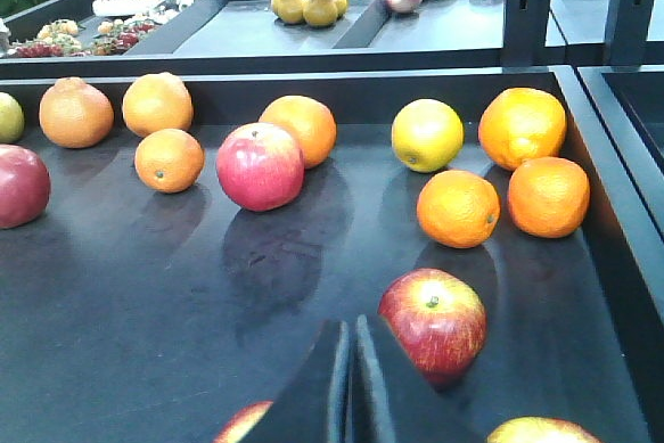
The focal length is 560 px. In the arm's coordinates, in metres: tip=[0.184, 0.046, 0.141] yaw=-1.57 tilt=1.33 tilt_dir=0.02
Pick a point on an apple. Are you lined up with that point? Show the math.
Apple: at (433, 323)
Going straight down, the gripper lands: below the picture
Offset right in the picture ~ 0.041 m
Offset up in the picture ~ 0.170 m
Picture right, in the arm's axes = (cos(yaw), sin(yaw)) = (cos(-1.57), sin(-1.57)) = (0.001, -1.000)
Picture up, in the arm's axes = (-sin(yaw), cos(yaw)) = (1.000, 0.001)
Move = offset right * picture right + offset up * picture up = 0.041 * (0.001, -1.000) + 0.170 * (1.000, 0.001) = (0.170, -0.041) m
New position = tip + move = (0.184, 0.046) + (0.170, -0.041) = (0.354, 0.005) m
Distance to move = sqrt(0.170**2 + (-0.041)**2) = 0.175 m
Lined up (within 0.02 m)? 0.175 >= 0.02, so no
